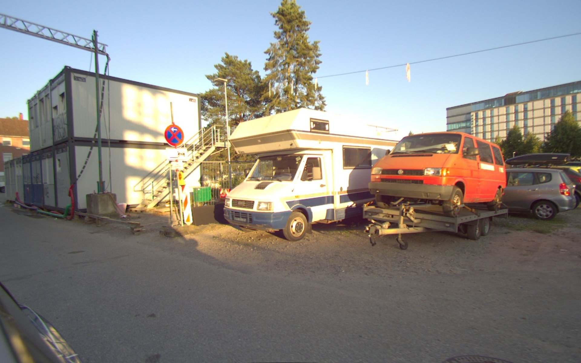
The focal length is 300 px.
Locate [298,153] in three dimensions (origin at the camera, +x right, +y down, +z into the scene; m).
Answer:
(0.30, -0.63, 7.23)

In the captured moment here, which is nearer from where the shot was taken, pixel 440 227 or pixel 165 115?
pixel 440 227

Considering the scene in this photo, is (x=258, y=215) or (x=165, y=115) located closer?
(x=258, y=215)

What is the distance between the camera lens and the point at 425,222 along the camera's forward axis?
6238 millimetres

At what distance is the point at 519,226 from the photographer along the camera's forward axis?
320 inches

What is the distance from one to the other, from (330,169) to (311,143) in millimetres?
1149

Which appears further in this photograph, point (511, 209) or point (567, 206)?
point (511, 209)

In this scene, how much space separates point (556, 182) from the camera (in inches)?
343

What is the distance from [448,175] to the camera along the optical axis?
5836 mm

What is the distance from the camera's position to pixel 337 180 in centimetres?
759

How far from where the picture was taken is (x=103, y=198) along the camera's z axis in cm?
1085

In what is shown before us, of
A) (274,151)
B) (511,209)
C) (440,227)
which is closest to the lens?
(440,227)

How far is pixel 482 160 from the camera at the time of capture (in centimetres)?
703

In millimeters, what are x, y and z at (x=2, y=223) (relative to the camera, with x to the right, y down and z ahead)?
(-11594, 1691, 12333)

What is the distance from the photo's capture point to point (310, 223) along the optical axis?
23.3ft

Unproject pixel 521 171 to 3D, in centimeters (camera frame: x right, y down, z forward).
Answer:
(738, -27, 946)

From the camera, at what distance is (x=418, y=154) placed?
256 inches

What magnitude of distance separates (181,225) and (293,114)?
535 cm

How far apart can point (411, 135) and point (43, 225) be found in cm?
1313

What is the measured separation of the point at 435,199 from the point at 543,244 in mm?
2556

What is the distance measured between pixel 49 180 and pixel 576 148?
91.1 m

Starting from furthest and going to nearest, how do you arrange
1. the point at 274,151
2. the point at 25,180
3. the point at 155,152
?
the point at 25,180
the point at 155,152
the point at 274,151

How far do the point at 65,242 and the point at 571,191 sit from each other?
13879 millimetres
